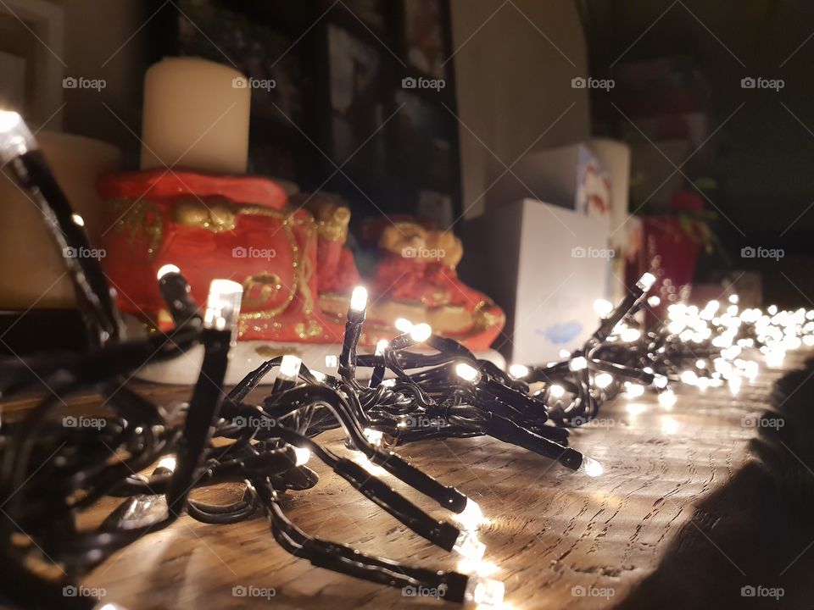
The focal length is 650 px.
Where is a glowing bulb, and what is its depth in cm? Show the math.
Pixel: (223, 305)
Edges: (216, 329), (229, 280)
Size in pixels = √((229 - 216)² + (329 - 280)²) = 51 px
Real size ≈ 1.1 cm
Distance = focal length × real size / size in pixels = 650 × 1.1 / 51 = 14.0 cm
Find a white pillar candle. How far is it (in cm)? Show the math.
Pixel: (195, 117)
Edges: (170, 58), (218, 173)
Size in pixels = √((218 - 170)² + (173 - 58)²) = 125 px
Real size ≈ 5.6 cm
Distance = focal length × real size / size in pixels = 650 × 5.6 / 125 = 29.1 cm
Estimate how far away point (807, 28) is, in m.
0.520
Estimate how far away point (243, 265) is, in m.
0.288
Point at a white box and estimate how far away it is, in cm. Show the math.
Pixel: (539, 275)
Edges: (521, 201), (558, 357)
Size in pixels = √((558 - 521)² + (357 - 201)²) = 160 px
Real size ≈ 10.8 cm
Distance = focal length × real size / size in pixels = 650 × 10.8 / 160 = 43.9 cm
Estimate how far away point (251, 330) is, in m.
0.301
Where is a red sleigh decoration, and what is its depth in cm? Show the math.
Pixel: (272, 262)
Edges: (113, 218), (499, 323)
Size in pixels = √((499 - 113)² + (323 - 218)²) = 400 px
Real size ≈ 18.3 cm
Distance = focal length × real size / size in pixels = 650 × 18.3 / 400 = 29.7 cm
